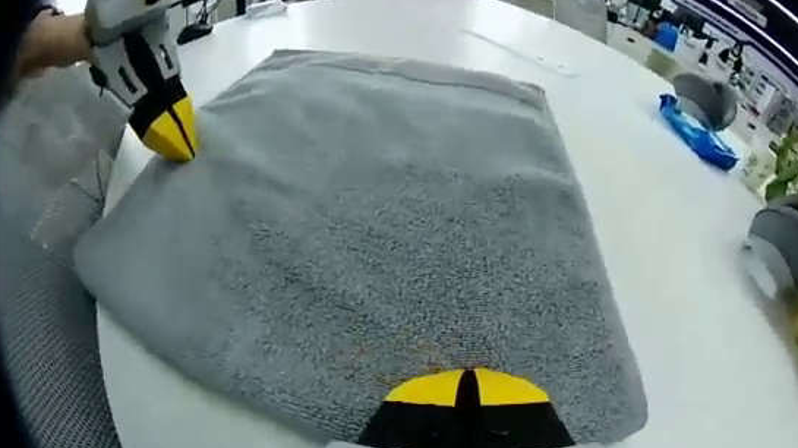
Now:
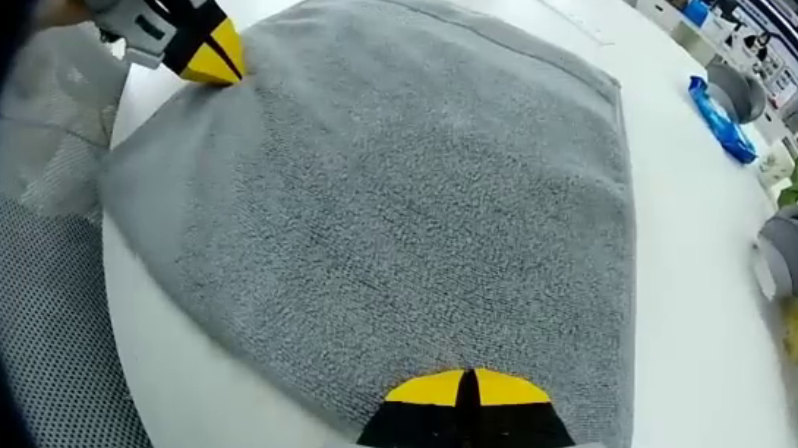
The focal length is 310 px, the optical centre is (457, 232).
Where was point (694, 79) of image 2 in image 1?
[664, 98]
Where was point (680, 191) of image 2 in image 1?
[654, 206]
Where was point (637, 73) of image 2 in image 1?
[602, 101]
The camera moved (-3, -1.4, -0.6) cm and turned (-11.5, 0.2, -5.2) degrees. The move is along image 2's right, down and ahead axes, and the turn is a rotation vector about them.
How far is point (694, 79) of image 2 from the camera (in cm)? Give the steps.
Match in image 1: (664, 98)
Lens distortion: too large to triangulate
Depth by eye ≈ 37.9 cm
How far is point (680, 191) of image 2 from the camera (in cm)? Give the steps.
Match in image 1: (654, 206)
Lens distortion: too large to triangulate
Depth by eye ≈ 22.6 cm
